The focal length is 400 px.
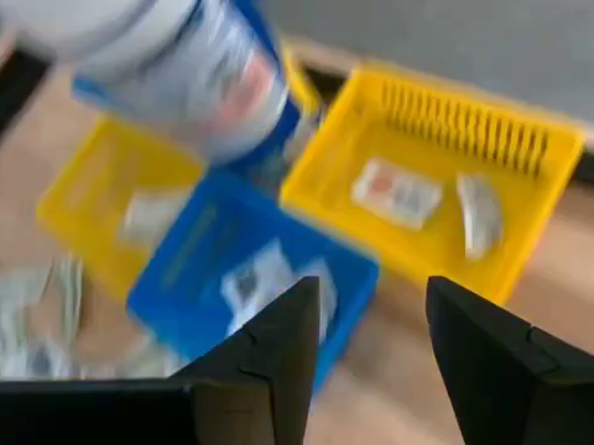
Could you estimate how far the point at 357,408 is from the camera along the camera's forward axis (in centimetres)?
26.0

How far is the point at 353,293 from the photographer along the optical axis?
0.28m

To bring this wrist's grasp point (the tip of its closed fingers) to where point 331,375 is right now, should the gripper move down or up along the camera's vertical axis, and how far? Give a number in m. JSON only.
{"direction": "down", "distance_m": 0.087}

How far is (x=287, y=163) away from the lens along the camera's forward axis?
1.022 feet

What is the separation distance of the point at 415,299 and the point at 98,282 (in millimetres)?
295

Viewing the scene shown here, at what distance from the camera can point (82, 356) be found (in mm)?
372

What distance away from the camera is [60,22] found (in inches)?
7.21

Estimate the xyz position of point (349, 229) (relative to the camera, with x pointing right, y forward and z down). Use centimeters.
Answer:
(3.3, 24.5, 0.4)

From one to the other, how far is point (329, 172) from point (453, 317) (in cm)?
21.7

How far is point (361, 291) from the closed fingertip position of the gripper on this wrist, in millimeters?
119

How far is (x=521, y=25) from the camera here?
1155 millimetres

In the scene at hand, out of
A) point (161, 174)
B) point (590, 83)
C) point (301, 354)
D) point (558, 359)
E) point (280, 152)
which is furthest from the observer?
point (590, 83)

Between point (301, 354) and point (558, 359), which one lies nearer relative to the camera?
point (558, 359)

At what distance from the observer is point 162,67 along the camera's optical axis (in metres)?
0.21

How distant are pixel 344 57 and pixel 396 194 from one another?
148 millimetres

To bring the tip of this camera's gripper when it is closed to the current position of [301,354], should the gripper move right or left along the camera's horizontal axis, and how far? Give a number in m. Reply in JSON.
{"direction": "left", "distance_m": 0.022}

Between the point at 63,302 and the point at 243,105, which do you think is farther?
the point at 63,302

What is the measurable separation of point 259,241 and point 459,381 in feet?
0.84

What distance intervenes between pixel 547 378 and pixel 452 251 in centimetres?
22.0

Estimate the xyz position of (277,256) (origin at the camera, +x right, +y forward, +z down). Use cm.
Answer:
(-1.4, 31.5, 2.6)

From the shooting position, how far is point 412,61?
129.8 cm

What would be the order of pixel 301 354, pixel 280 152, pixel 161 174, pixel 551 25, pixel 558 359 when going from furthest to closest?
pixel 551 25 → pixel 161 174 → pixel 280 152 → pixel 301 354 → pixel 558 359

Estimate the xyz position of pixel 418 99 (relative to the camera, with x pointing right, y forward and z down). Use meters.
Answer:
(0.083, 0.264, -0.083)

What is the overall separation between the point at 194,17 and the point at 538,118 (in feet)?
0.63

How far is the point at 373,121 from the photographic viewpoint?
0.30 metres

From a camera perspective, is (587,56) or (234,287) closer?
(234,287)

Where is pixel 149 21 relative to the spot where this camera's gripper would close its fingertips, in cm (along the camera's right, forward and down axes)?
(-8.9, 8.2, -11.0)
